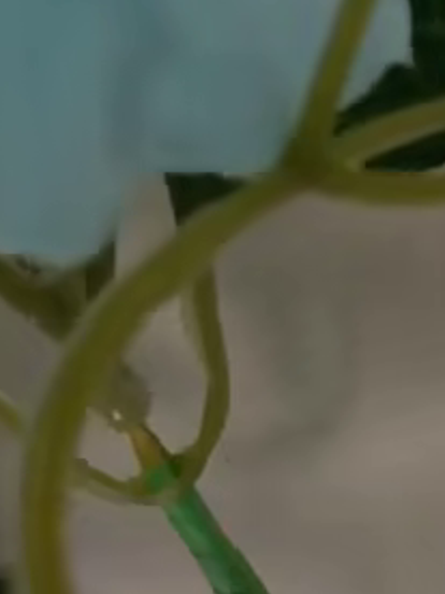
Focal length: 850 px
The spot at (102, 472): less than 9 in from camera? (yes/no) Yes
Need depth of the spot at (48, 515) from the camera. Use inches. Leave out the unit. 4.6
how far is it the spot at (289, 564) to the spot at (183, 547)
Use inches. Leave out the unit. 0.5
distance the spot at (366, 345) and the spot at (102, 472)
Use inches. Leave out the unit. 1.5
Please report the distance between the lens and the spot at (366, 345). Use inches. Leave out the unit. 4.2
